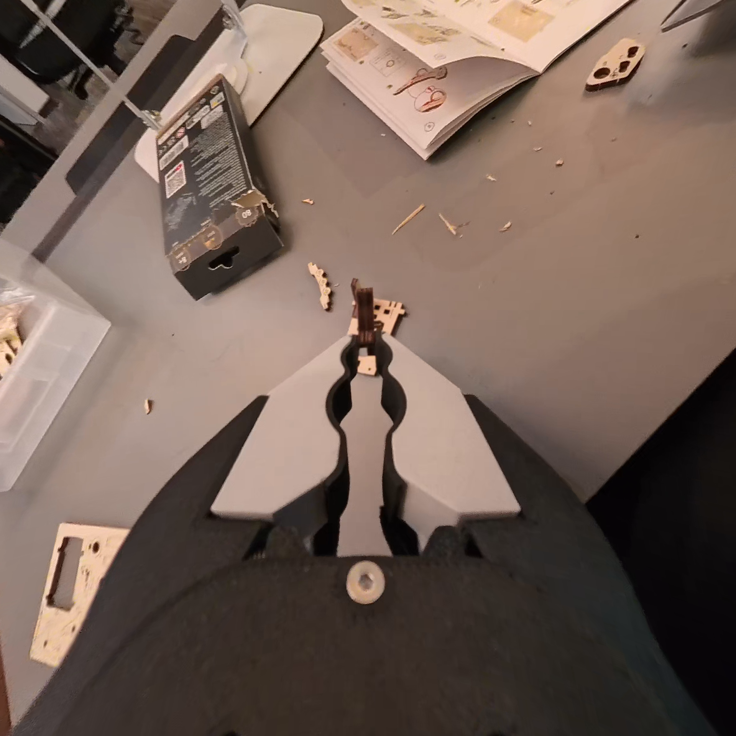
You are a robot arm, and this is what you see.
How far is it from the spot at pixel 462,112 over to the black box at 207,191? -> That's roughly 200mm.
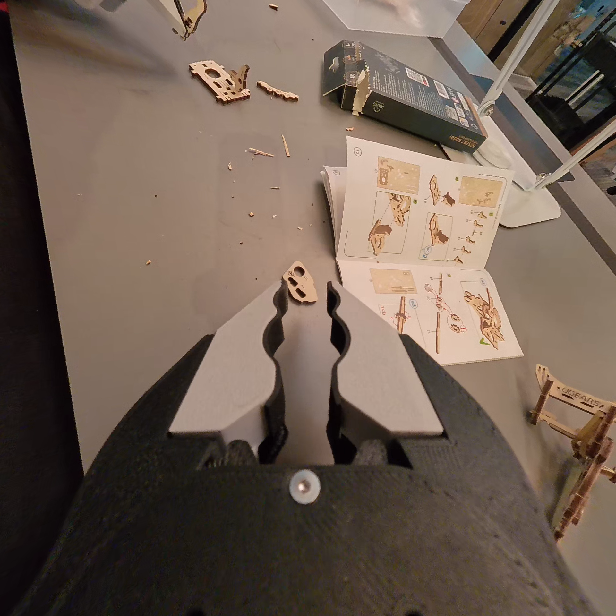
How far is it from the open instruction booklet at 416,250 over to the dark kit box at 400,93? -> That's roughly 196mm.
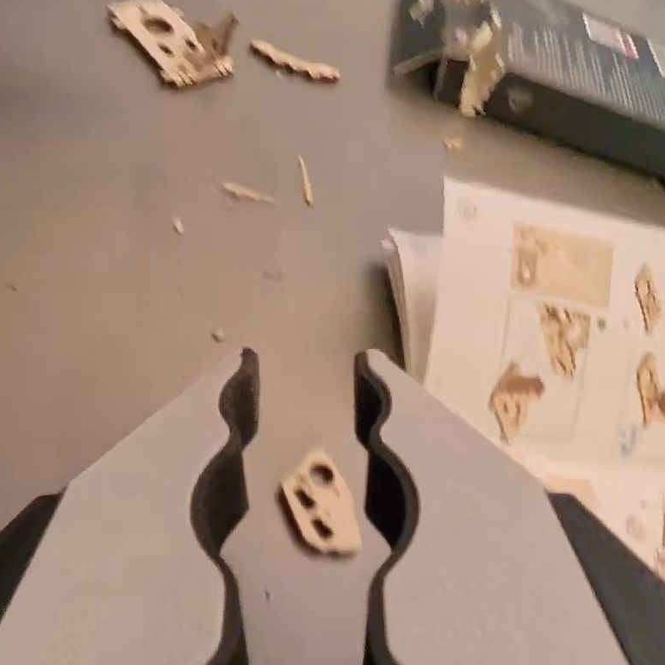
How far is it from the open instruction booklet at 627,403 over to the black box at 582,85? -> That's roughly 180mm.
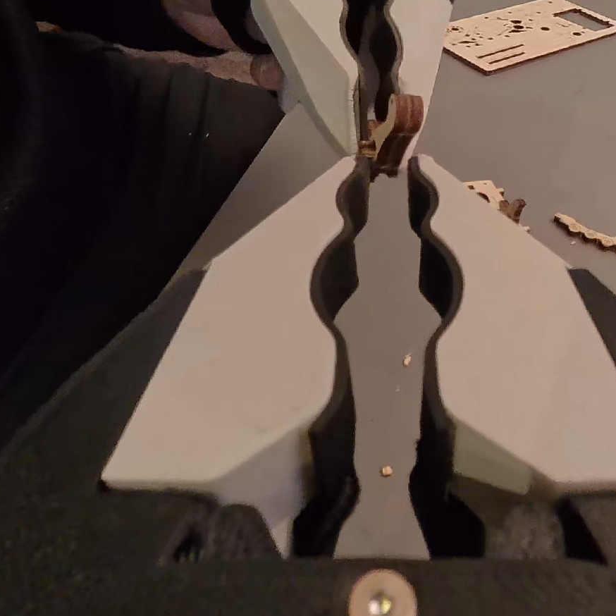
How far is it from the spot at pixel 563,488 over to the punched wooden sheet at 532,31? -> That's roughly 472mm.
